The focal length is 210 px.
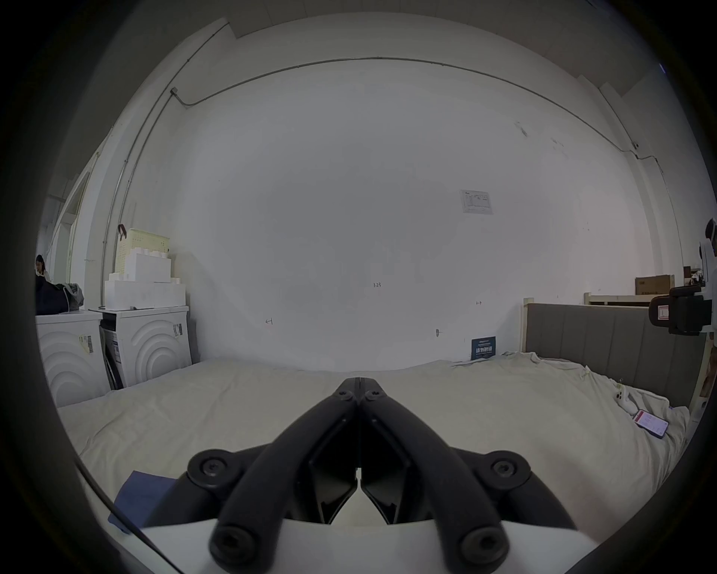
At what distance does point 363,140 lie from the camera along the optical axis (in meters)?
1.190

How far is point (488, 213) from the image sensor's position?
113.8 centimetres

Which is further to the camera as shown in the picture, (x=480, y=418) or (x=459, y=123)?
(x=459, y=123)

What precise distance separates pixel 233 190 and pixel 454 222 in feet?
4.881

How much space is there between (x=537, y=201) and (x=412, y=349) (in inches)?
55.74

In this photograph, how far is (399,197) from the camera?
1168 mm

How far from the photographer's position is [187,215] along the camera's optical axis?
4.068 feet

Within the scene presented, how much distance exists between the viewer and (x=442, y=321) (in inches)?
44.60

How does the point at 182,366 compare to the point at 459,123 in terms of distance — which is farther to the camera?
the point at 459,123

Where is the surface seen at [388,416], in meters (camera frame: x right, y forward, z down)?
(0.012, 0.073, 0.051)

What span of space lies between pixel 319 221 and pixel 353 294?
464 millimetres

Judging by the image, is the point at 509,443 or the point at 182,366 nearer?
the point at 509,443

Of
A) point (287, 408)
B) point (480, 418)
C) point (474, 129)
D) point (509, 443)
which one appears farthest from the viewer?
point (474, 129)

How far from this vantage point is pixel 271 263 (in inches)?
46.78

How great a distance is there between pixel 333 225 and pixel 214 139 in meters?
1.457

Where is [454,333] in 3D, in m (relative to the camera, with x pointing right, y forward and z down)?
(0.548, 1.126, 0.262)

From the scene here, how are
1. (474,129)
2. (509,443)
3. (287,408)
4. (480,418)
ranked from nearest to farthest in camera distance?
(509,443) → (480,418) → (287,408) → (474,129)

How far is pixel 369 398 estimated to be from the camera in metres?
0.087

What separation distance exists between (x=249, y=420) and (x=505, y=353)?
4.405ft

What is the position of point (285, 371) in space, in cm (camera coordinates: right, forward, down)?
(-39.6, 103.9, 44.9)

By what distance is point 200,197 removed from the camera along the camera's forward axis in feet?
4.067

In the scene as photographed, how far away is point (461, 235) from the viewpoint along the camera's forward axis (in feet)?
3.751

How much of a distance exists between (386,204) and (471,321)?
2.797 ft
